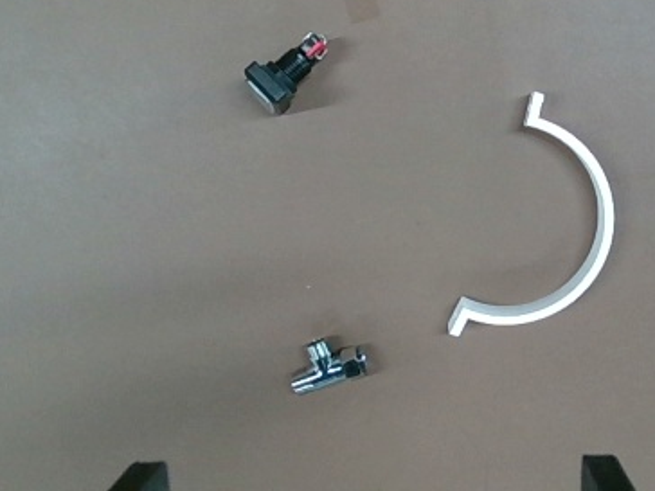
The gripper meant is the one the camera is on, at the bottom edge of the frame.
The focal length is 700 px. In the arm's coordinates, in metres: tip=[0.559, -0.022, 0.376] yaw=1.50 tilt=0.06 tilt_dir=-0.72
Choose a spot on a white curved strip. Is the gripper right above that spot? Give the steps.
White curved strip: at (499, 315)
Going straight down, the gripper lands at: (427, 226)
Offset right in the image ≈ 0.054 m
Offset up in the image ≈ -0.068 m
Image right, in the arm's axes = (cos(yaw), sin(yaw)) = (cos(1.50), sin(1.50)) = (0.071, 0.997)
Image up, in the arm's axes = (-sin(yaw), cos(yaw)) = (-0.997, 0.071)
Move = offset right * image right + offset up * image up = 0.054 * (0.071, 0.997) + (-0.068) * (-0.997, 0.071) = (0.072, 0.049) m
New position = tip + move = (0.559, -0.022) + (0.072, 0.049) = (0.631, 0.027) m
Length of the move = sqrt(0.072^2 + 0.049^2) = 0.087 m
Lined up (within 0.02 m)? 0.087 >= 0.02, so no
